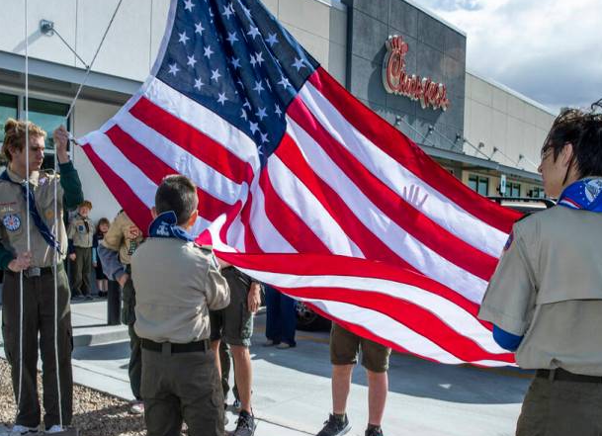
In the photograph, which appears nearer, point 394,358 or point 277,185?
point 277,185

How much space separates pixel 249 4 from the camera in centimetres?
393

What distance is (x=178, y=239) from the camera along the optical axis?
297 cm

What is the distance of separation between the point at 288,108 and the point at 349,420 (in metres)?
2.61

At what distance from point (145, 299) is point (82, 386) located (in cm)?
346

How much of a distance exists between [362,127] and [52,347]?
2.53m

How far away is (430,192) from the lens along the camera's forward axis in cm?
365

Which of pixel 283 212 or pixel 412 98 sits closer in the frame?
pixel 283 212

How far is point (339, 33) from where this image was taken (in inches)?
726

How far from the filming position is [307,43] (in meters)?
17.0

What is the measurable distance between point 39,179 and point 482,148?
2385 centimetres

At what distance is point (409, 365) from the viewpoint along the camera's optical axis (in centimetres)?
741

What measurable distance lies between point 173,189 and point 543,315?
172cm

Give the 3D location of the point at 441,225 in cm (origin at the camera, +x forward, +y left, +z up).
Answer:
(354, -78, -4)

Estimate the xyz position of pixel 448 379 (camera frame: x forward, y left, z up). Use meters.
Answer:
(6.87, -1.60, -1.75)

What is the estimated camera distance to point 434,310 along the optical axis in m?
3.16

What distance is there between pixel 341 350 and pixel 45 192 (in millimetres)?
2270

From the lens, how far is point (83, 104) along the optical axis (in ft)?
41.3

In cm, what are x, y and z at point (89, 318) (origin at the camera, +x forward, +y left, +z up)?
(965, 317, -152)

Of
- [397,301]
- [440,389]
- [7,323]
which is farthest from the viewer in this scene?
[440,389]

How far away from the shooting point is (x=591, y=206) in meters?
2.11

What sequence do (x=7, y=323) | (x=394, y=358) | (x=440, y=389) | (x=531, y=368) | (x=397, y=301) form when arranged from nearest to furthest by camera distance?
1. (x=531, y=368)
2. (x=397, y=301)
3. (x=7, y=323)
4. (x=440, y=389)
5. (x=394, y=358)

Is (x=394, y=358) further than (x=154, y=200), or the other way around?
(x=394, y=358)
